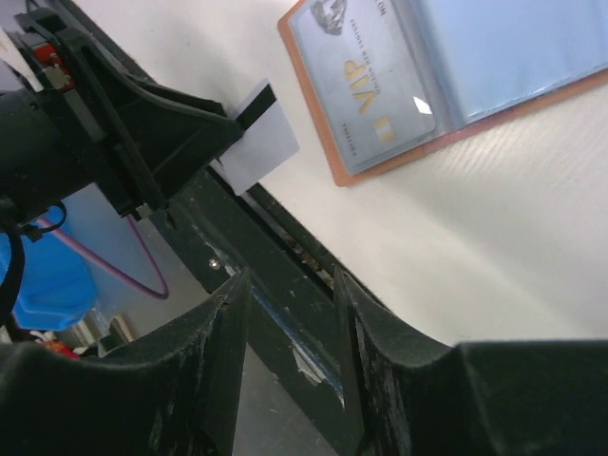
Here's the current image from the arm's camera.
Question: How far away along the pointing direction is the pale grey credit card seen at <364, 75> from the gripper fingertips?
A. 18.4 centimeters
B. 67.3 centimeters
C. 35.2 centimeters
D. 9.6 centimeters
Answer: D

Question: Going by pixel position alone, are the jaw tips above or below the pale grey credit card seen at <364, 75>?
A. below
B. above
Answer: A

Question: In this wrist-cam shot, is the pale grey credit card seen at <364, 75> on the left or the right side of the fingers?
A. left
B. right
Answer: B

